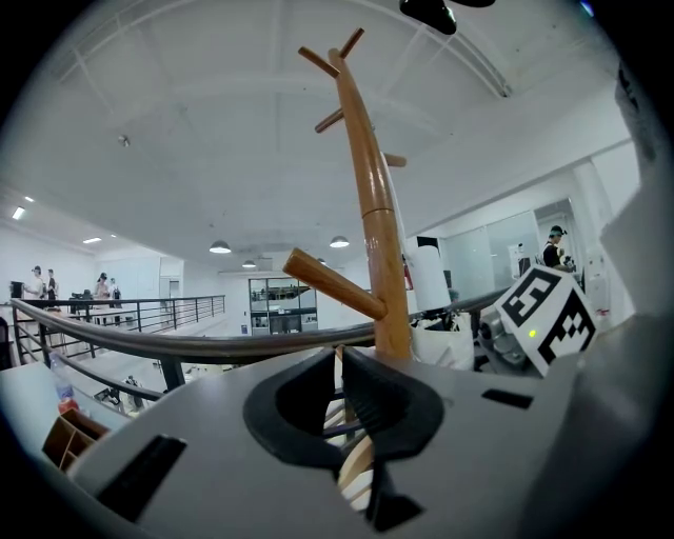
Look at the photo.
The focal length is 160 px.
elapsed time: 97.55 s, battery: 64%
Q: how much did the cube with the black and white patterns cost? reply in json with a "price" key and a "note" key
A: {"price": null, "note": "can't tell the price from a photo"}
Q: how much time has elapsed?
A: 97.55 s have elapsed.
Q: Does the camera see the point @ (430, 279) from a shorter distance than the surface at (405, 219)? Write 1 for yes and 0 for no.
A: 1
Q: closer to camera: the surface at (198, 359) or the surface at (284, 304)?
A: the surface at (198, 359)
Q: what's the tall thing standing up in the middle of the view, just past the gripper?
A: a wooden coat rack
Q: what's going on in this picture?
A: it's a fisheye view from a gripper in a bright white indoor space, with a wooden coat rack in front, a railing behind it and a few people in the background.
